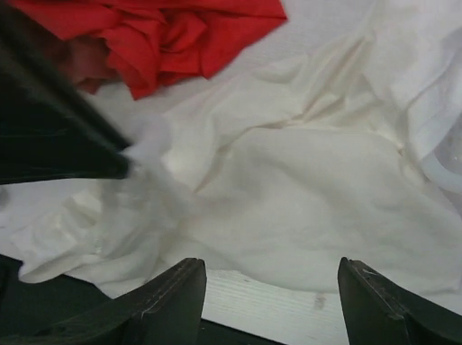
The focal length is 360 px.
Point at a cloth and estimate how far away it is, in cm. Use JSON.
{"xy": [289, 160], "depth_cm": 36.1}
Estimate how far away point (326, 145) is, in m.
0.350
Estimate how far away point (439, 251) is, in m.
0.362
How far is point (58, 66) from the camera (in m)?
0.452
